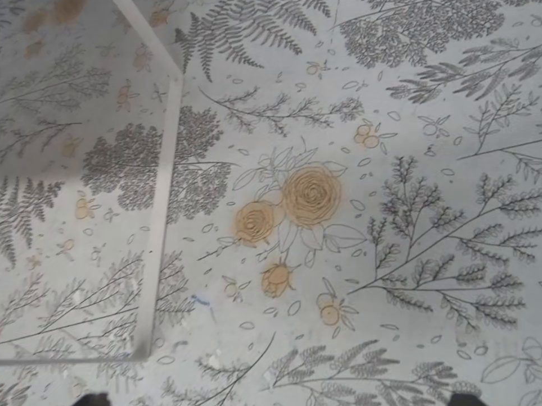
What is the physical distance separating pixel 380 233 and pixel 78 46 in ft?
1.07

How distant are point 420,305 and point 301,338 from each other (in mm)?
69

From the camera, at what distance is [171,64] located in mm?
298

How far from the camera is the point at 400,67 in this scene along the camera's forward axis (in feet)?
0.85

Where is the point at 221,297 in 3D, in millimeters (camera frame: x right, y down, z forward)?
(-31, 56, 241)

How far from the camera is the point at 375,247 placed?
225 millimetres

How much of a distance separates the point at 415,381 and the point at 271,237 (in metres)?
0.11

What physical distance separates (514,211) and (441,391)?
0.10 m

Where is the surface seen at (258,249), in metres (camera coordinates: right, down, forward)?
(-0.008, 0.028, 0.245)

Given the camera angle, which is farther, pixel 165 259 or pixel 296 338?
pixel 165 259

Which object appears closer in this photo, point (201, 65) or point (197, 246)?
point (197, 246)

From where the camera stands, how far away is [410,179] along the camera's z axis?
0.23 metres

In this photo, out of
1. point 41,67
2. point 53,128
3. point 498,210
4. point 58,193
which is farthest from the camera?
point 41,67

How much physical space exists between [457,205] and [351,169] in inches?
2.61

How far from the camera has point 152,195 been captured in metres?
0.28

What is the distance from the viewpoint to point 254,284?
0.782 ft

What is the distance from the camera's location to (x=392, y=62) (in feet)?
0.86

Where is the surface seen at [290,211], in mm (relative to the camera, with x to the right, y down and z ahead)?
(13, 5, 247)

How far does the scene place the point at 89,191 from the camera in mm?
301

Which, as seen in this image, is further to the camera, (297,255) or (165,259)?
(165,259)

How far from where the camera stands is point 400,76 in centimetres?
25.7

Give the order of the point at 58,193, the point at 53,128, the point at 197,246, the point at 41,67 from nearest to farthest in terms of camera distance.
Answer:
the point at 197,246 → the point at 58,193 → the point at 53,128 → the point at 41,67

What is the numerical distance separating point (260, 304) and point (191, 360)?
2.09 inches
